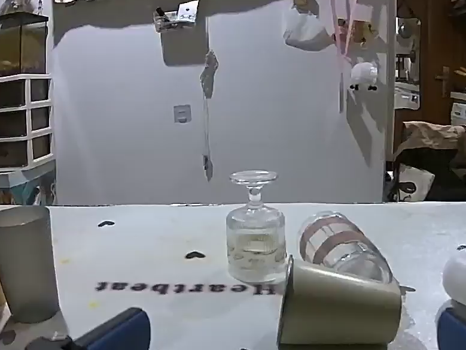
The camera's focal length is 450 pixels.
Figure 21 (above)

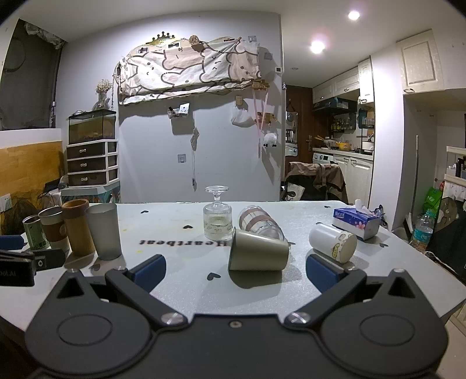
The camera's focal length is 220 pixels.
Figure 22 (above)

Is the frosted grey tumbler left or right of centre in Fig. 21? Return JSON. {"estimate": "left"}
